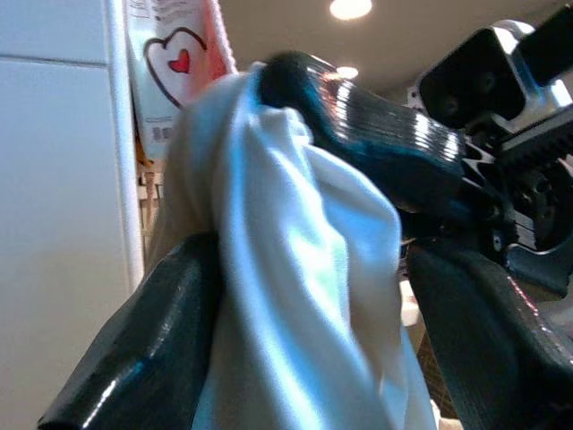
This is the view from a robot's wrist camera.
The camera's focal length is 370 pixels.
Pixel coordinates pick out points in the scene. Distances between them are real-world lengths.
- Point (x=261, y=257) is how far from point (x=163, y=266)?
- Approximately 2.1 cm.
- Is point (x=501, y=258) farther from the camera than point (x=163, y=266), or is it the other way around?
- Point (x=501, y=258).
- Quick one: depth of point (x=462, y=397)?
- Approximately 7.3 cm.
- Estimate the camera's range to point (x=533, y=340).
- Approximately 5.8 cm.
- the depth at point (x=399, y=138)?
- Approximately 9.7 cm.
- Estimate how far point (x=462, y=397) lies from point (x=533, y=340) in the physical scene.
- Approximately 2.2 cm.
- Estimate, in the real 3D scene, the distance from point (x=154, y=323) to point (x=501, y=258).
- Approximately 10.4 cm.
